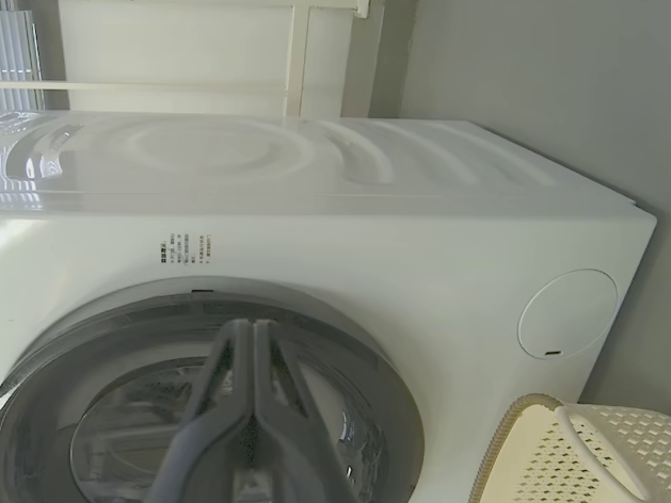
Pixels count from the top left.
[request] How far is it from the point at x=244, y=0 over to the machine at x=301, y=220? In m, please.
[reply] Approx. 0.850 m.
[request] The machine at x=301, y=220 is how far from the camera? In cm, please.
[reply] Approx. 45.9 cm.
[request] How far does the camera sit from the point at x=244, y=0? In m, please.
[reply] Approx. 1.113 m.
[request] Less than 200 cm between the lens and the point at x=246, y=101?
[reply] Yep.
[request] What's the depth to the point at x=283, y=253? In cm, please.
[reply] Approx. 46.4 cm.
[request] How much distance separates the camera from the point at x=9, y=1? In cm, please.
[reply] Approx. 97.3 cm.
